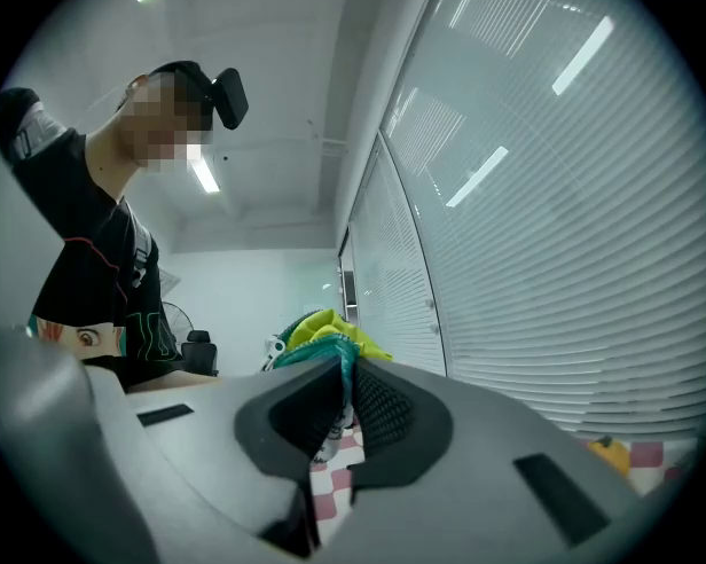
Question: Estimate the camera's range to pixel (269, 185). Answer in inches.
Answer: 93.4

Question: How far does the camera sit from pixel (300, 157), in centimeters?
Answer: 201.7

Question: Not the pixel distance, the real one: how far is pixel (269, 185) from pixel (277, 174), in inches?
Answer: 10.1

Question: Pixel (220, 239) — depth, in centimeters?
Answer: 247.0

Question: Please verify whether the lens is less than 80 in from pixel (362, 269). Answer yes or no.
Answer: yes

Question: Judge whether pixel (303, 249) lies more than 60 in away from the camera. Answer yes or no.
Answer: yes

